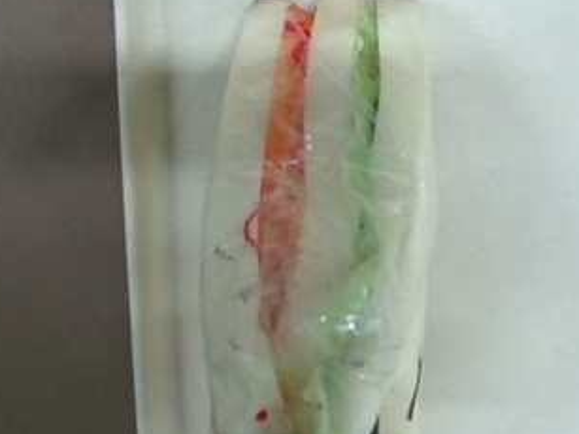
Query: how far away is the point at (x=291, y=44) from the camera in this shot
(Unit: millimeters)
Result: 156
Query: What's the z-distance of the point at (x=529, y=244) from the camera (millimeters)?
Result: 221
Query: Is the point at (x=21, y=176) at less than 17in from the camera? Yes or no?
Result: Yes.
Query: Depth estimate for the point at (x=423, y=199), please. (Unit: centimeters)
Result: 14.0
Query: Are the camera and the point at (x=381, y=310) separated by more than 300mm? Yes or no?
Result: No.
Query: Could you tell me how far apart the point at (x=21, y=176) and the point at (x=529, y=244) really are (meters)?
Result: 0.160
